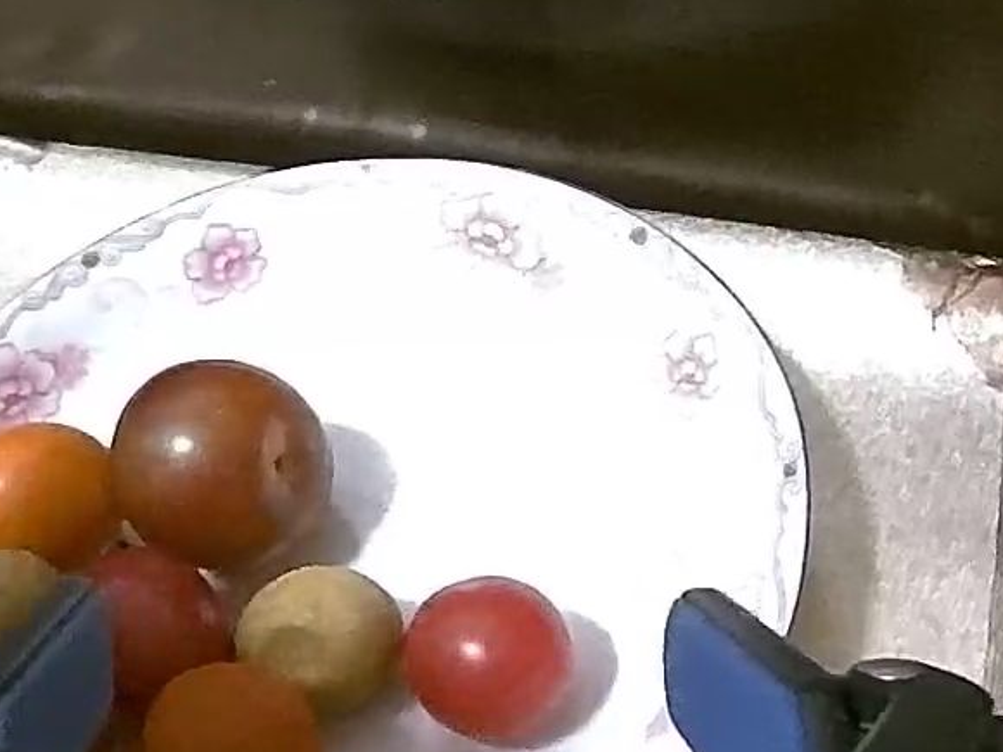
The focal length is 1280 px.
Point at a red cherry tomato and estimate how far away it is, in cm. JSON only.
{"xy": [488, 645], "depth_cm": 20.4}
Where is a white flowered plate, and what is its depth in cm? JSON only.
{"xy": [536, 388], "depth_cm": 26.5}
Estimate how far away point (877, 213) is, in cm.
27.9
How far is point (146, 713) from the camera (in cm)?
21.0
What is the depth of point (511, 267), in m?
0.279
